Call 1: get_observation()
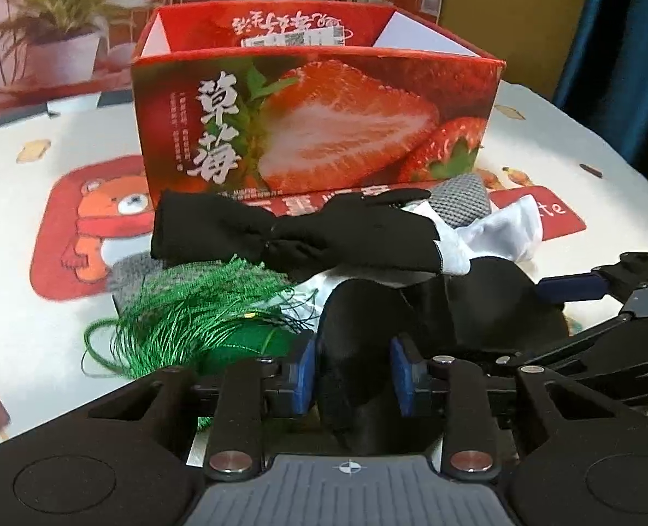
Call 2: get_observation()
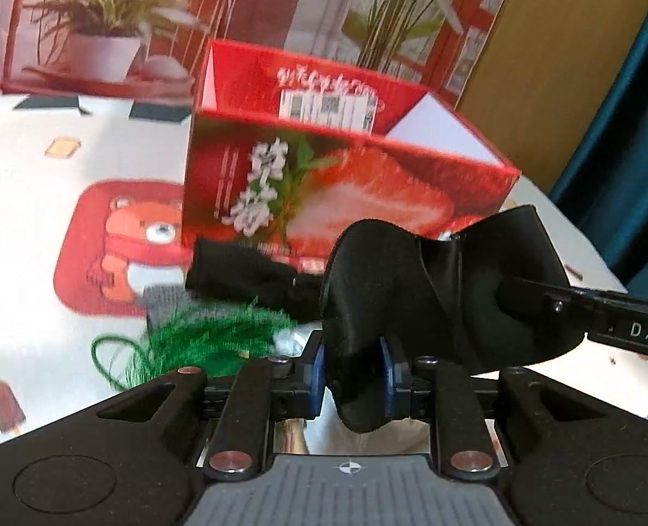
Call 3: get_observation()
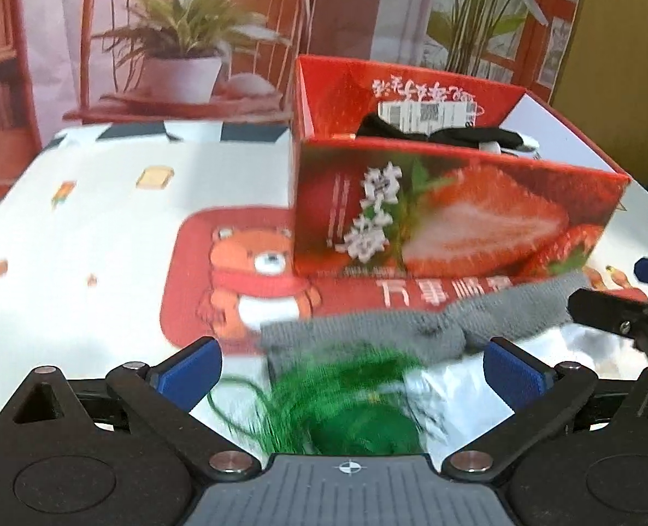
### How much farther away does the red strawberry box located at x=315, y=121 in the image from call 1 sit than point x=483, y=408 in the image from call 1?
roughly 21.1 centimeters

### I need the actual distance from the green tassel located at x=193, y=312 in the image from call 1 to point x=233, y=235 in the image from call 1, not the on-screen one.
roughly 5.6 centimeters

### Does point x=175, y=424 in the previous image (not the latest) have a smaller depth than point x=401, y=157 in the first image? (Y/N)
Y

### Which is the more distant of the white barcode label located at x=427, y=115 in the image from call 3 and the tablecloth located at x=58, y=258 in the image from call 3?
the white barcode label

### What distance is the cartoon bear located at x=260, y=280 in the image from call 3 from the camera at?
roughly 32.7 centimeters

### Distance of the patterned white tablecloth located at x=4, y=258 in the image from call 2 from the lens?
roughly 25.1 centimeters

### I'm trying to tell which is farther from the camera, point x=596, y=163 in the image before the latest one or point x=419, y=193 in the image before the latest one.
point x=596, y=163 in the image before the latest one

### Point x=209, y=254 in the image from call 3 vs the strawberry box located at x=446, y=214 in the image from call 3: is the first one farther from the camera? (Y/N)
Y

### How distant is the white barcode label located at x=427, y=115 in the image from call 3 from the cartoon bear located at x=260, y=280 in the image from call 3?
roughly 29.2 centimeters

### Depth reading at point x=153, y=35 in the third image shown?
roughly 55.3 centimeters

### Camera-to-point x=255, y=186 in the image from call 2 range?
roughly 30.3 centimeters

